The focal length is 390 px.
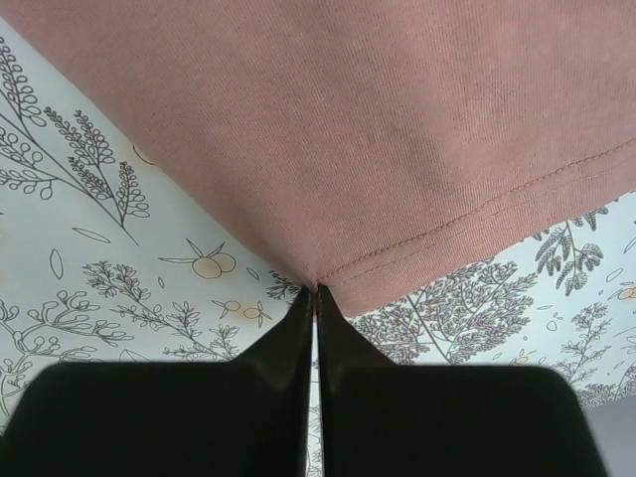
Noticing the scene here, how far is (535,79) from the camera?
10.3 cm

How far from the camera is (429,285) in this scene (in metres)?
0.160

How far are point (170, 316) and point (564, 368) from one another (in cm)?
22.7

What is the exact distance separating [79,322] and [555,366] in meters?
0.249

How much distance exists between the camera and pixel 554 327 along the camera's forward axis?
19.8 centimetres

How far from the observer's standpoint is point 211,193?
0.373 feet

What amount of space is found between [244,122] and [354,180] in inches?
1.42

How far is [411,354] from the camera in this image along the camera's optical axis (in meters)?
0.196

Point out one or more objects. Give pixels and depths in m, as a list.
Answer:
- pink t-shirt [378, 129]: 0.107 m

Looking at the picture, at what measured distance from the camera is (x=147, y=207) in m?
0.115

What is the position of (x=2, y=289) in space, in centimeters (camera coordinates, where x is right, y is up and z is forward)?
(-10.6, -1.6, 13.0)

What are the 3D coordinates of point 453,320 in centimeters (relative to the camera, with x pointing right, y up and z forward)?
(6.3, -3.6, 18.0)

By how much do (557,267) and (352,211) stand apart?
10.1cm

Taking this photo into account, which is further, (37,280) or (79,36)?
(37,280)

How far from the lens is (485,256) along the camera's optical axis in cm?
14.4

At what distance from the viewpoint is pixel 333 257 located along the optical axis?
0.443 feet

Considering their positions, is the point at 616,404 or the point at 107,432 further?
the point at 616,404

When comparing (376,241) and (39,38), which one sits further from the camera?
(376,241)
